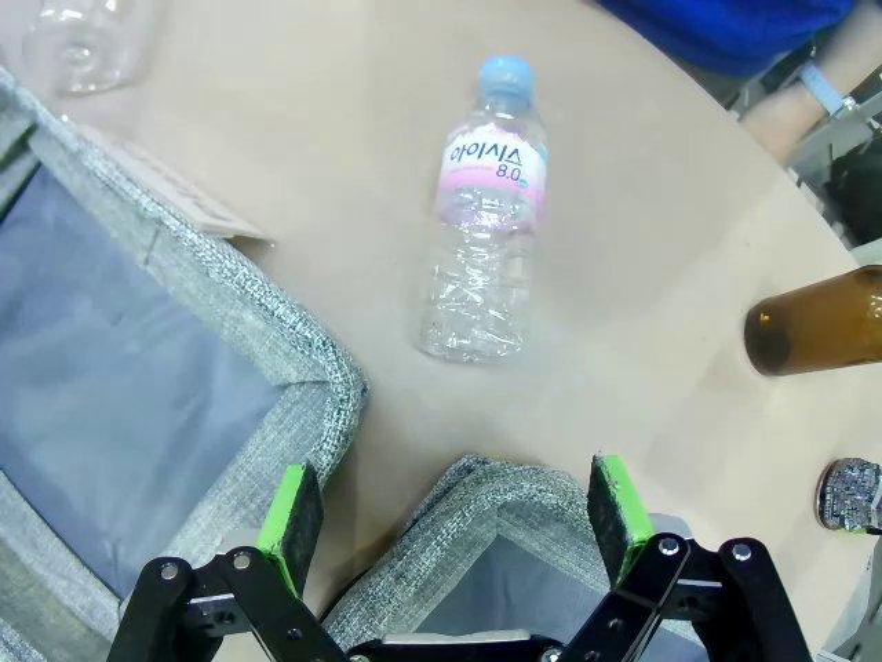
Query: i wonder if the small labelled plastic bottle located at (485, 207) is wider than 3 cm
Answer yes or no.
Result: Yes.
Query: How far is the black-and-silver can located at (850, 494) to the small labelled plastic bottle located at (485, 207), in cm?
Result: The straight-line distance between the black-and-silver can located at (850, 494) and the small labelled plastic bottle located at (485, 207) is 33.5 cm.
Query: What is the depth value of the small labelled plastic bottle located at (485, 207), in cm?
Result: In camera coordinates, the small labelled plastic bottle located at (485, 207) has a depth of 22.8 cm.
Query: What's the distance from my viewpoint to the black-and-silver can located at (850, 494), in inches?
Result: From the viewpoint of this photo, the black-and-silver can located at (850, 494) is 10.5 in away.
